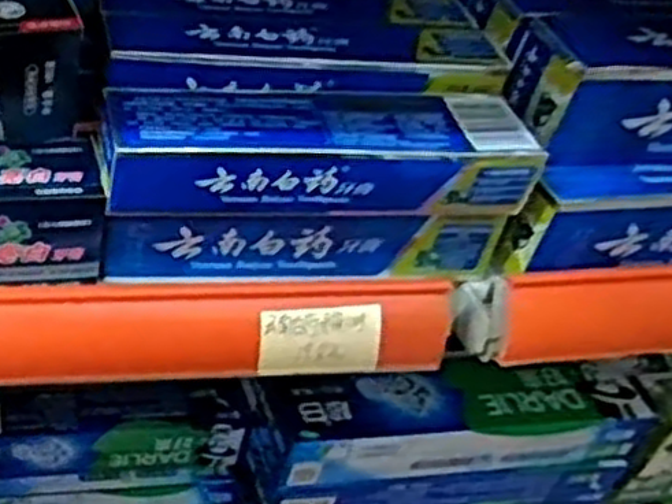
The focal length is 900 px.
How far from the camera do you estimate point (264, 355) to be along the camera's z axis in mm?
411

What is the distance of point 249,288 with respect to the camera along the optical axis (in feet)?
1.329

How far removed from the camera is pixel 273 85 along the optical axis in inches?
16.35

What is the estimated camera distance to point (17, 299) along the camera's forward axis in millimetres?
377

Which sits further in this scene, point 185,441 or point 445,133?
point 185,441

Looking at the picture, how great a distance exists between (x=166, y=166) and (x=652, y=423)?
1.337 ft

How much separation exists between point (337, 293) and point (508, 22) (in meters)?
0.153

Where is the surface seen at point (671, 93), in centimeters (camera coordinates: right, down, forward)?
(13.6, -6.8, 44.3)

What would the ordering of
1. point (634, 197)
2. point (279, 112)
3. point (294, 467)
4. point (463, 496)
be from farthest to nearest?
1. point (463, 496)
2. point (294, 467)
3. point (634, 197)
4. point (279, 112)

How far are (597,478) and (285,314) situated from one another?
0.347m

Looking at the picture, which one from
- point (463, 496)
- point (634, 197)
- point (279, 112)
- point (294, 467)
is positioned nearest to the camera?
point (279, 112)

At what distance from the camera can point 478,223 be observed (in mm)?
447

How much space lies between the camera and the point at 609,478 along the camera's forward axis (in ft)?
2.226

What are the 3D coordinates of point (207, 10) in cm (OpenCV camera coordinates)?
(-6.2, -11.5, 43.0)

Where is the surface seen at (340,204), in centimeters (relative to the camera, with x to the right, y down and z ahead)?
(-0.1, -2.0, 40.6)

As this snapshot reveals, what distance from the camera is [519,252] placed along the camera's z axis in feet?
1.535

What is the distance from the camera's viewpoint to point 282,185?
1.268 feet

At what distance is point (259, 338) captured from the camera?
1.335 ft

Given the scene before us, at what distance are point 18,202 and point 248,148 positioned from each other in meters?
0.096

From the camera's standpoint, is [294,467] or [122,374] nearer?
[122,374]

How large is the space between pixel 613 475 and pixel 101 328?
413 mm

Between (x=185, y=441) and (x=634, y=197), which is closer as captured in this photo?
(x=634, y=197)

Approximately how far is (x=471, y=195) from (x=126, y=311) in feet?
0.516
